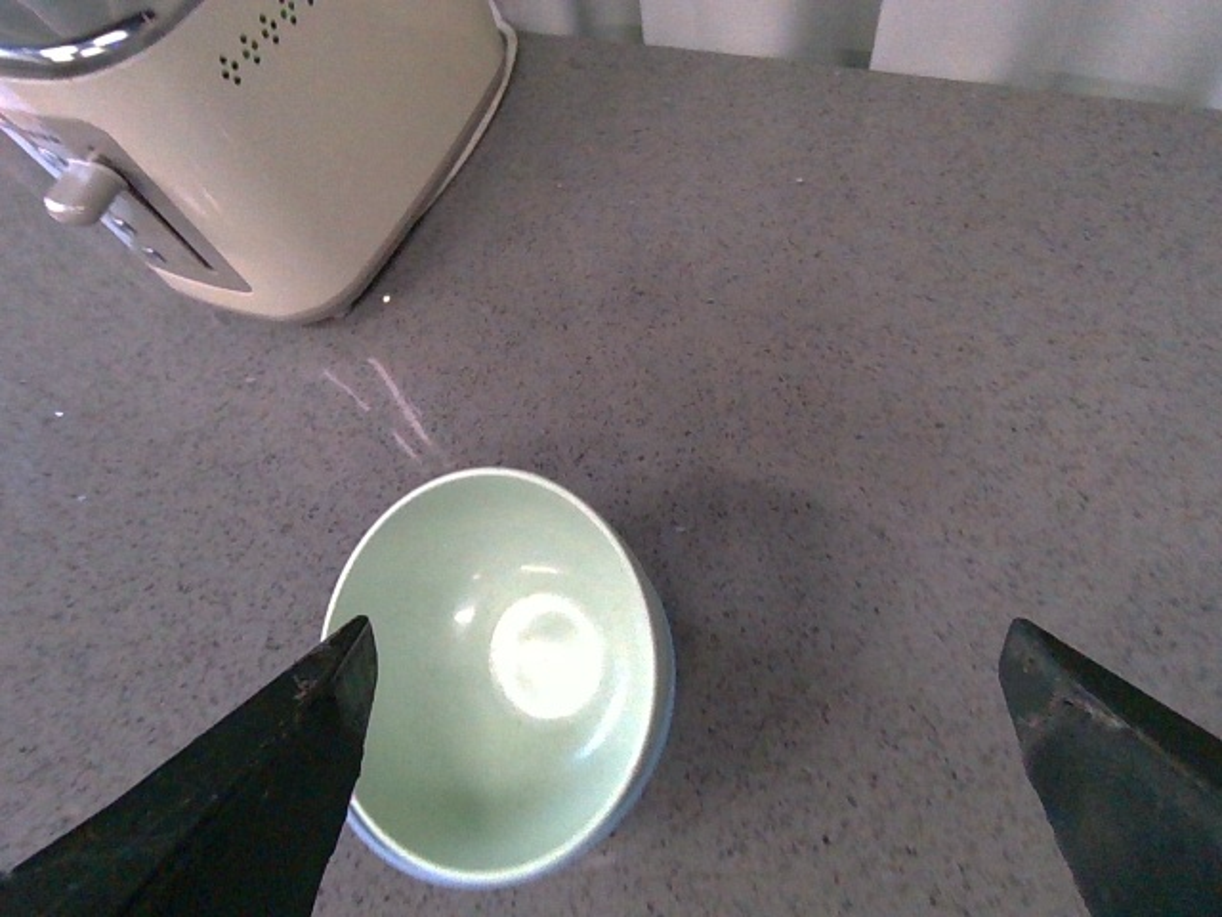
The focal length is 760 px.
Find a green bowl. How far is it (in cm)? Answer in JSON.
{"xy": [520, 721], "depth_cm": 30.7}
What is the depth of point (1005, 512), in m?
0.318
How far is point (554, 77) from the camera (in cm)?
50.6
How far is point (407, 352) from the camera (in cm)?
42.2
